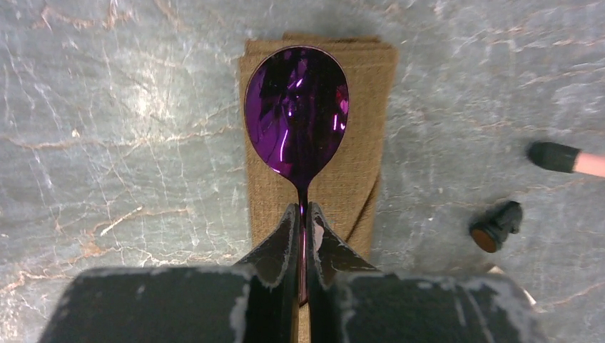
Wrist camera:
depth of the surface at (121, 142)
Answer in a sentence.
The camera is separated from the surface at (121, 142) by 0.181 meters.
how far away is the surface at (527, 170) from the camera in this shot
Answer in a sentence.
The distance from the camera to the surface at (527, 170) comes out to 0.235 meters.
I need to know if the surface at (506, 189) is closer than 0.12 meters to the camera.
No.
Distance between the surface at (121, 142) and the surface at (20, 57) please
Answer in a sentence.
As the crow flies, the surface at (121, 142) to the surface at (20, 57) is 0.062 meters.
How far is the surface at (20, 57) from me, looking through this camera? Tell me briefly.
The depth of the surface at (20, 57) is 0.160 meters.
Guess how far the surface at (44, 39) is from the lens. Answer in a sentence.
In camera coordinates, the surface at (44, 39) has a depth of 0.159 meters.
Please tell me the depth of the surface at (412, 136) as seen from the camera. Answer in a sentence.
The camera is separated from the surface at (412, 136) by 0.210 meters.
